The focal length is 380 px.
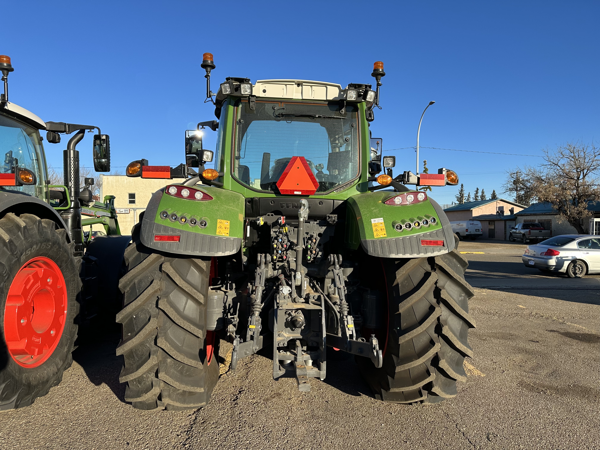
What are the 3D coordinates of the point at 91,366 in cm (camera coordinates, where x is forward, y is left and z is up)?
(397, 218, -148)

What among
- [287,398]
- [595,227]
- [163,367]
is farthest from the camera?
[595,227]

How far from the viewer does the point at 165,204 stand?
2.96 metres

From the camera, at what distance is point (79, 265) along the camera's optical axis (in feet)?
13.1

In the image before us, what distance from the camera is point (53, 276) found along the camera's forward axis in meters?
3.45

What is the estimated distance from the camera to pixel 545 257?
1273 centimetres

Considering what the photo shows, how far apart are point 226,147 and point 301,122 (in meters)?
0.80

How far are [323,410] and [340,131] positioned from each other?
2.60 meters

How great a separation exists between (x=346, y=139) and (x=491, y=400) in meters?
2.74

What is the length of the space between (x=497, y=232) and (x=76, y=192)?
151 ft

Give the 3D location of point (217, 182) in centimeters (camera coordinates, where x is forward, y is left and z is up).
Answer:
(376, 82, 42)

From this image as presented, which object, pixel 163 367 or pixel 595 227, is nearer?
pixel 163 367

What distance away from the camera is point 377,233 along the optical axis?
117 inches

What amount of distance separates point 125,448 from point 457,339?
8.19 ft

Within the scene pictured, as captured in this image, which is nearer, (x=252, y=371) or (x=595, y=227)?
(x=252, y=371)

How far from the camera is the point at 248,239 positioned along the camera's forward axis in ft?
12.0

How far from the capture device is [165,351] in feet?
9.02

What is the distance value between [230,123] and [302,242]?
4.69 ft

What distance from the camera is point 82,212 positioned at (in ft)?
20.5

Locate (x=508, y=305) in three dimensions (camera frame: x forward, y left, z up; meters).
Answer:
(7.41, -4.08, -1.57)

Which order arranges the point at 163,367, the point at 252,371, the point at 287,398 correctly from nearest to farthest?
the point at 163,367, the point at 287,398, the point at 252,371

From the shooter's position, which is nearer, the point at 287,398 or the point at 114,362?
the point at 287,398

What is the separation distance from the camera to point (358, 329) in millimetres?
3275
